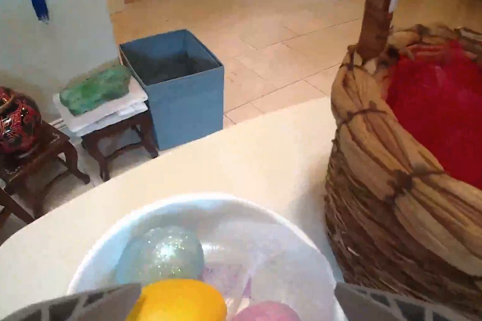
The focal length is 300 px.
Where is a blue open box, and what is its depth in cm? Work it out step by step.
Pixel: (179, 84)
Edge pixels: (147, 96), (223, 65)
Span in pixels = sqrt((223 - 147)^2 + (96 - 65)^2) = 82 px
Physical span: about 31.8 cm
Distance = focal length * physical span / span in pixels = 300 * 31.8 / 82 = 116.3 cm
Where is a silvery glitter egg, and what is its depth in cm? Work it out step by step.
Pixel: (160, 256)
Edge pixels: (119, 257), (203, 249)
Span in pixels = sqrt((203 - 119)^2 + (257 - 249)^2) = 84 px
Physical span: about 4.6 cm
Distance = focal length * physical span / span in pixels = 300 * 4.6 / 84 = 16.4 cm
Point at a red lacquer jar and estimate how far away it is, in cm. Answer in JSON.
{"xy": [7, 119], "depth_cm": 81.4}
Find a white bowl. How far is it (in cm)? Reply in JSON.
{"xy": [292, 261], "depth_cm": 17.4}
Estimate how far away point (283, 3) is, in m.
2.396
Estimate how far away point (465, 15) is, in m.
2.748
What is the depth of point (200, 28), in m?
2.051
